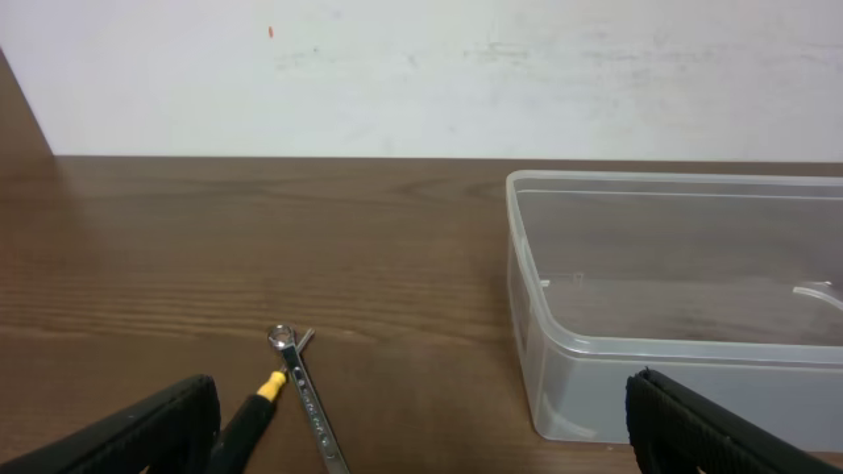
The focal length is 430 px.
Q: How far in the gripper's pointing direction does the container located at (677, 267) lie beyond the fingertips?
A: 25.6 centimetres
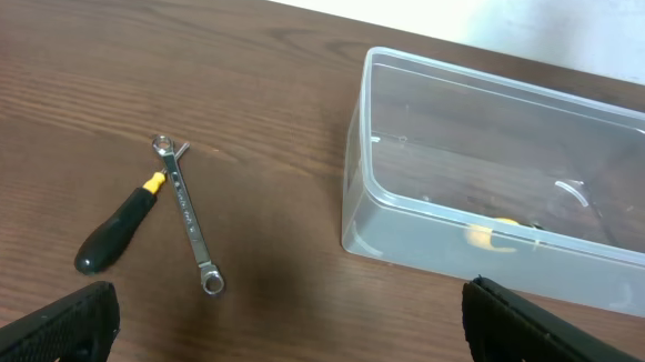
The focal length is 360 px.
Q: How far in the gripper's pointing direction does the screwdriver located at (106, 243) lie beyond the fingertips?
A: 14.3 centimetres
